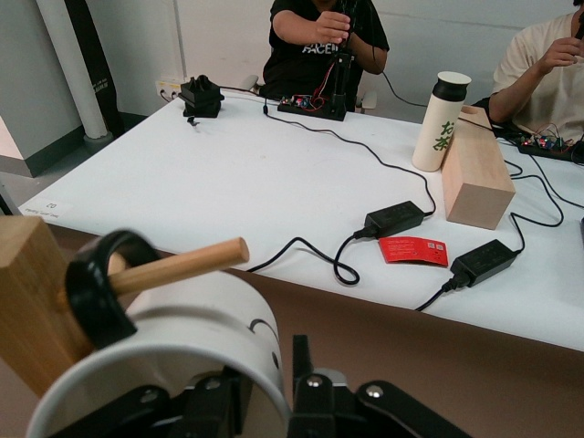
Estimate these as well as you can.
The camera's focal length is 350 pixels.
Between the black handle at 96,291 and the bottle at 441,124, the more distant from the lens is the bottle.
The surface at 196,186 appears at a camera distance of 728 mm.
In this photo, of the surface at 537,139 and the wooden block at 476,178, the more distant one is the surface at 537,139.
Comparing the surface at 486,55 with the surface at 146,153, the nearer to the camera is the surface at 146,153.
The depth of the surface at 379,355 minus the depth of the surface at 21,245 comes out to 344 mm.
